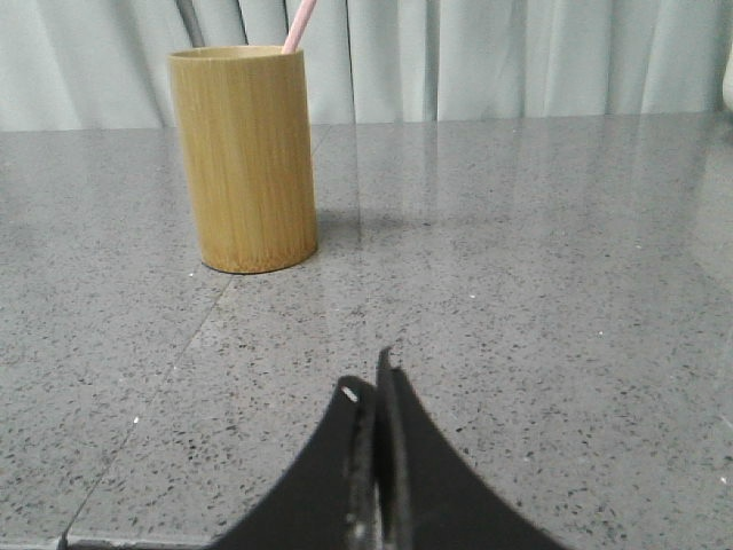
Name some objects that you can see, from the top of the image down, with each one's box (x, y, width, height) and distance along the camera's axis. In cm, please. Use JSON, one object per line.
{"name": "pink straw", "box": [282, 0, 34, 54], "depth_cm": 32.6}
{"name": "bamboo cup", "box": [168, 46, 149, 227], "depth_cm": 31.9}

